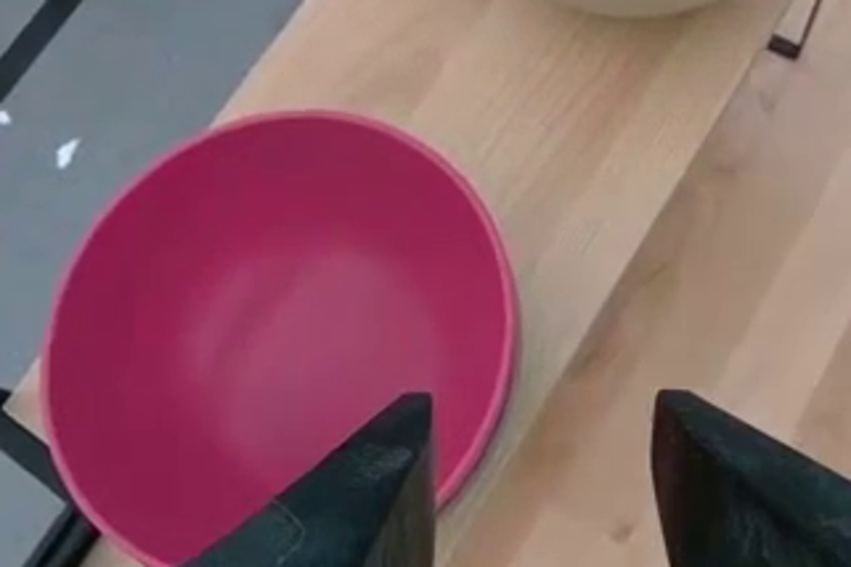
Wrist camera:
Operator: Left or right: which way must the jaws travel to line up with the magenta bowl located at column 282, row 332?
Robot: left
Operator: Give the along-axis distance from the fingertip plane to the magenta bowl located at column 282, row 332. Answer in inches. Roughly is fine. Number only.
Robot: 7
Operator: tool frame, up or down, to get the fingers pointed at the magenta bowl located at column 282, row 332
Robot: down
